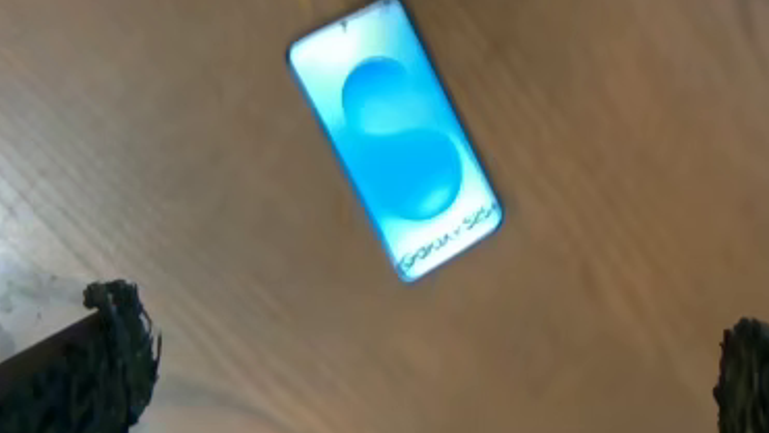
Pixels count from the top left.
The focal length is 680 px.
Prompt: Where's the phone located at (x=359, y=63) relative to the claw, left or right?
Response: Left

Prompt: If the hand keeps moving straight where it points, how far until the fingertips are level with the phone?
Response: 292 millimetres

